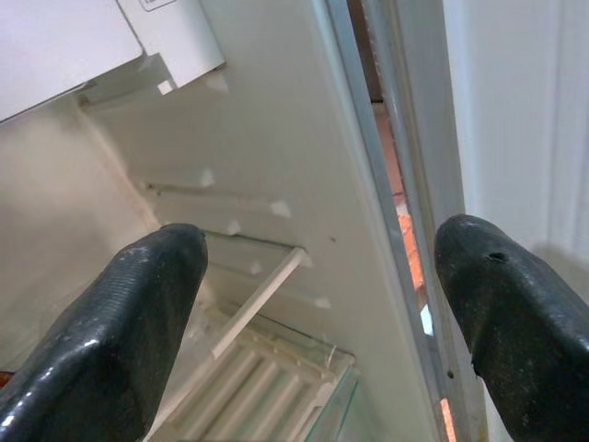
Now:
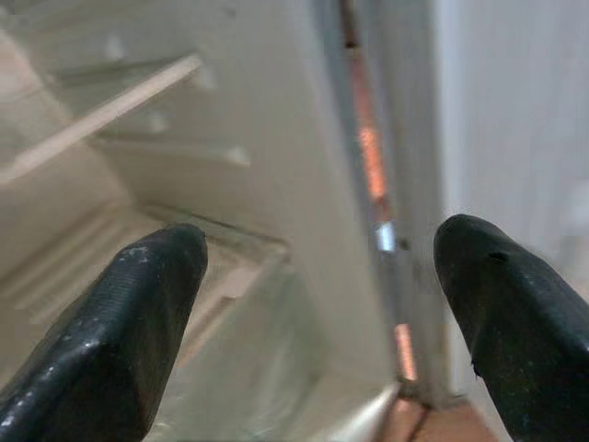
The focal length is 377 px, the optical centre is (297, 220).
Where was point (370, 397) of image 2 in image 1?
out of view
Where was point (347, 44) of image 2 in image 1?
hidden
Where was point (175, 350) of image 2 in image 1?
on the gripper
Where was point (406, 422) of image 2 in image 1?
out of view
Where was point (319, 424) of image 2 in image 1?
out of view
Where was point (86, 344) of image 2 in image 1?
on the gripper
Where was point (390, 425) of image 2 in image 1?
out of view
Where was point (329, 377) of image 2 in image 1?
out of view
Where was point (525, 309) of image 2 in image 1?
on the gripper
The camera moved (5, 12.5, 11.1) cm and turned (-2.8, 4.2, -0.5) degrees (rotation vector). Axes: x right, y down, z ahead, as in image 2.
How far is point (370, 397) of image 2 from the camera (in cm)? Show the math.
Match in image 1: out of view, so can't triangulate
Depth by eye ~ 43.1 cm
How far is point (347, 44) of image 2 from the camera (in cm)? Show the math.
Match in image 1: hidden, so can't triangulate
Depth by eye ~ 18.6 cm
